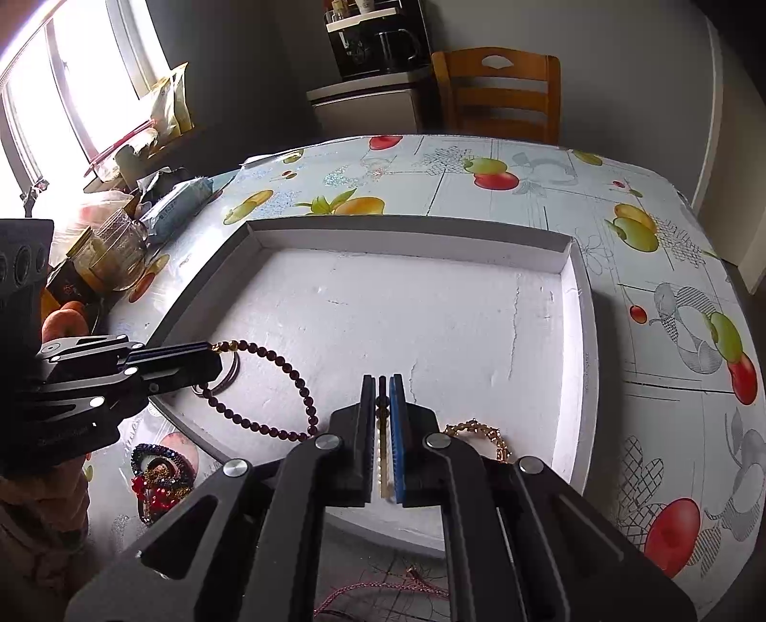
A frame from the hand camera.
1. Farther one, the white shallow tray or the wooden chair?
The wooden chair.
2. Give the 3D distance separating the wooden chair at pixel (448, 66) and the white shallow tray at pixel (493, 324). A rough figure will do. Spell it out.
Ninety-eight centimetres.
